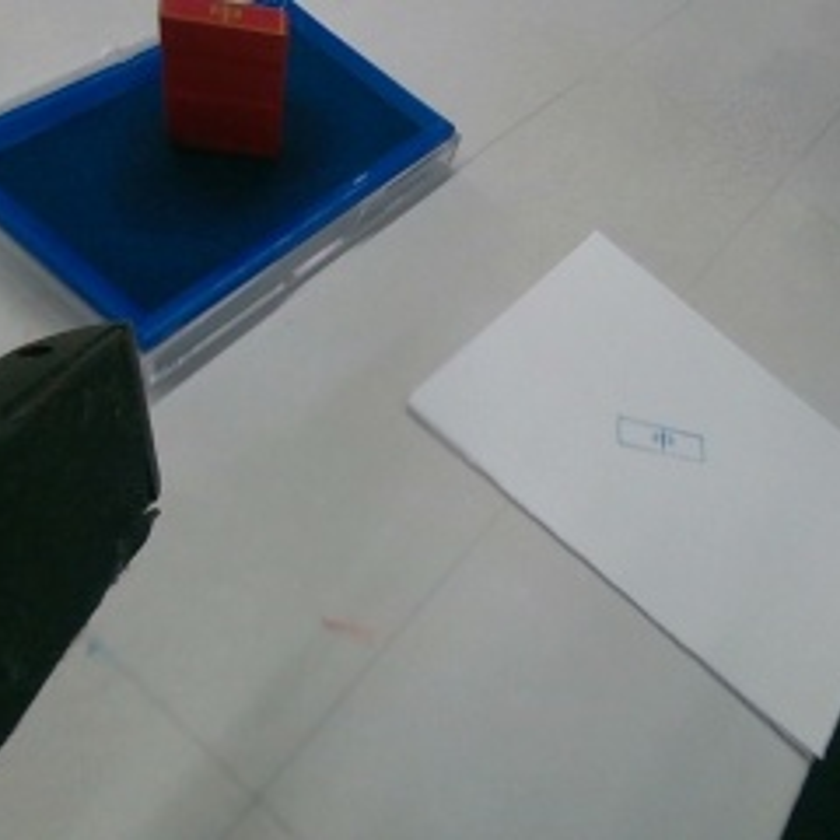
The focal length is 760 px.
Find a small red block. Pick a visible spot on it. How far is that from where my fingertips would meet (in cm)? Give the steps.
Where the fingertips would meet: at (509, 387), depth ≈ 10.8 cm
Small red block: at (225, 71), depth ≈ 20.4 cm
Ahead = object depth − fingertip depth = 20.4 − 10.8 = 9.6 cm
Right of the fingertips ≈ -7.2 cm
Down from the fingertips ≈ -8.9 cm
Straight-line distance = √(ahead² + right² + down²) = √(9.6² + (-7.2)² + (-8.9)²) = 14.9 cm
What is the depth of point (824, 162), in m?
0.343
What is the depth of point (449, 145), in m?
0.261
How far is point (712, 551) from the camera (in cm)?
22.6
